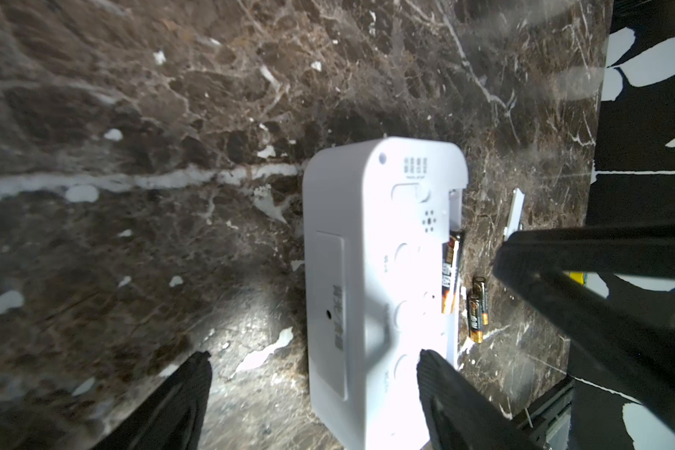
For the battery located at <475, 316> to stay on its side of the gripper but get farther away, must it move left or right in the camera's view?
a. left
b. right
b. right
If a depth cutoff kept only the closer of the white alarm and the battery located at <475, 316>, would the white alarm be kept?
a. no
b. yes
b. yes
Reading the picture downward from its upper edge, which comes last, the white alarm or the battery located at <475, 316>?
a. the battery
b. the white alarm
a. the battery
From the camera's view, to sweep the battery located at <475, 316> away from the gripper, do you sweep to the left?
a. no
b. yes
a. no
